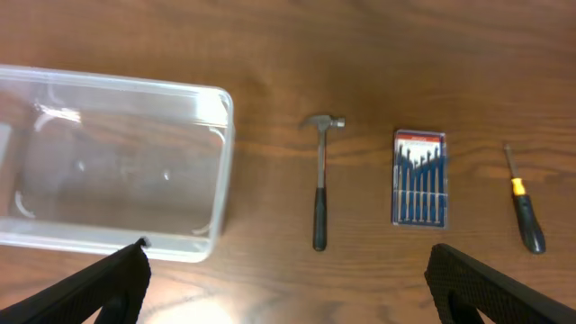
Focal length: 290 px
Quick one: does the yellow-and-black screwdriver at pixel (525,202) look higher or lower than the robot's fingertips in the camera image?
higher
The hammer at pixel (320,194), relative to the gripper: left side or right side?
right
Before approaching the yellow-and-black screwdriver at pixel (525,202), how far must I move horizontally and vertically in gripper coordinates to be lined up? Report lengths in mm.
321 right and 142 down
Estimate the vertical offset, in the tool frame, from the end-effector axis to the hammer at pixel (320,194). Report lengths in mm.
135 down
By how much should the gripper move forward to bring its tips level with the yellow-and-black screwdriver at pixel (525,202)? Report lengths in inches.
10.3
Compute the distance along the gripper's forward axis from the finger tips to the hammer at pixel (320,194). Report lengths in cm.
26.9
